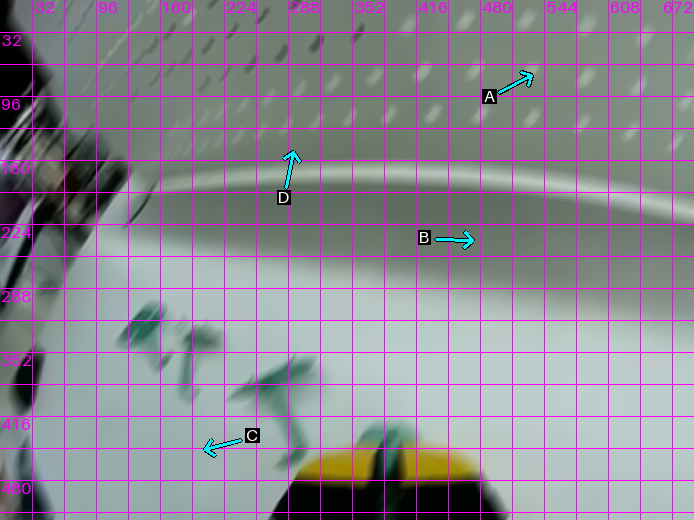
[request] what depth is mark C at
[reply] Estimated at 6.1in.
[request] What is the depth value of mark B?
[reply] That's 6.5in.
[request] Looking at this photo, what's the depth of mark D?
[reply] Roughly 9.3in from the viewpoint.
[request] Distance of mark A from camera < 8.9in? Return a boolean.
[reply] True
